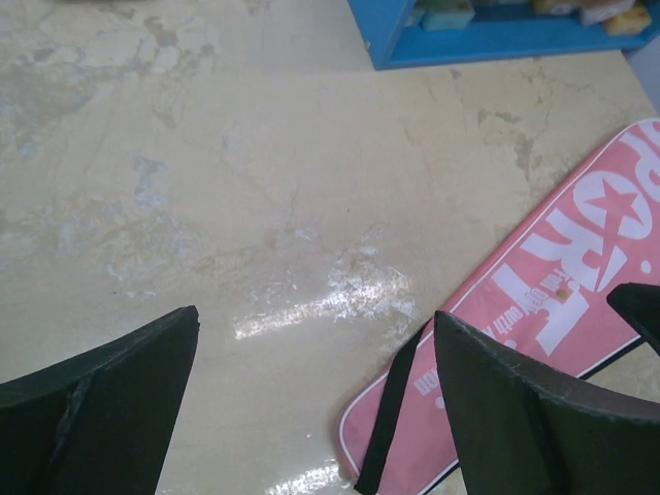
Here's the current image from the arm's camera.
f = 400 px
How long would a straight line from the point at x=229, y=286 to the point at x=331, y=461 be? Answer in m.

They're about 0.188 metres apart.

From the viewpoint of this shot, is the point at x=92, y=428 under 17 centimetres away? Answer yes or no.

yes

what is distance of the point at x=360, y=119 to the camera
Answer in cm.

Estimated at 49.0 centimetres.

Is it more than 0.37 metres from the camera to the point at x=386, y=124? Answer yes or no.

yes

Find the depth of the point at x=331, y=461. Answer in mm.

About 362 millimetres.

